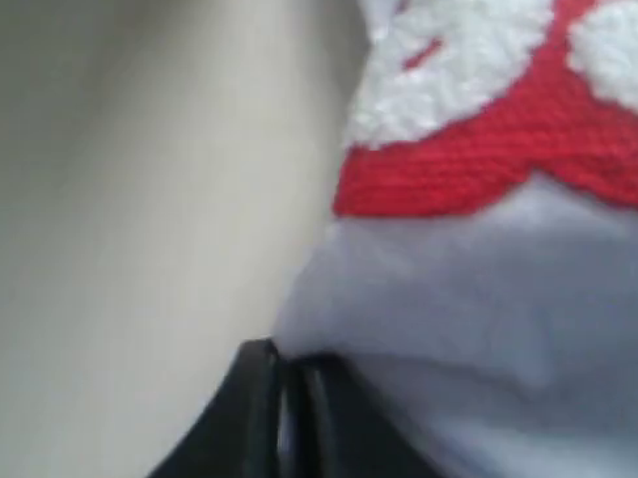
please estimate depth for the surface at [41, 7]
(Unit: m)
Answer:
Seen from the camera, the surface at [41, 7] lies at a depth of 0.157 metres.
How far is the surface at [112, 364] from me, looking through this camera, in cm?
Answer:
The distance from the camera to the surface at [112, 364] is 15.0 centimetres.
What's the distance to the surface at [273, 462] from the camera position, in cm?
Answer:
The camera sees the surface at [273, 462] at a depth of 9.3 centimetres.
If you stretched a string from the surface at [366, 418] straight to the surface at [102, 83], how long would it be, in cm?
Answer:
The segment joining the surface at [366, 418] and the surface at [102, 83] has a length of 10.9 centimetres.
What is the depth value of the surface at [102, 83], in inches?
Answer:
The estimated depth of the surface at [102, 83] from the camera is 6.1 inches.
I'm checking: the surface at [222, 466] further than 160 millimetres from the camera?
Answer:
no
